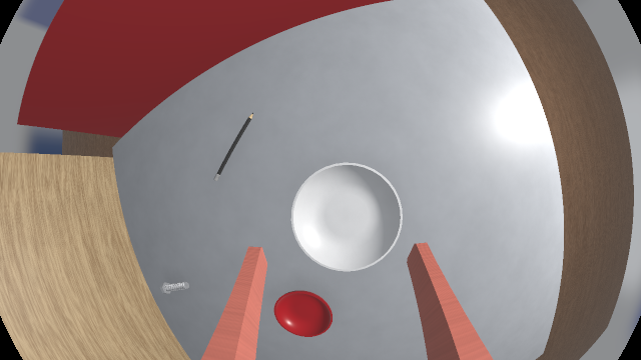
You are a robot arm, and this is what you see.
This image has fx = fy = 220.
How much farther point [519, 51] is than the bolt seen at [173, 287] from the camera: 65.8 cm.
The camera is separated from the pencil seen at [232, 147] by 32.7 cm.
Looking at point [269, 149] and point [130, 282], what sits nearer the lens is point [269, 149].
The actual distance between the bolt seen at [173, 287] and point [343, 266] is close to 36.2 cm.
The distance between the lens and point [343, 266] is 28.7 cm.
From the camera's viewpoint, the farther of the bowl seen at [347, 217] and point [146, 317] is point [146, 317].
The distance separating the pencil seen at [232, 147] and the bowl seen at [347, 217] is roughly 21.0 cm.
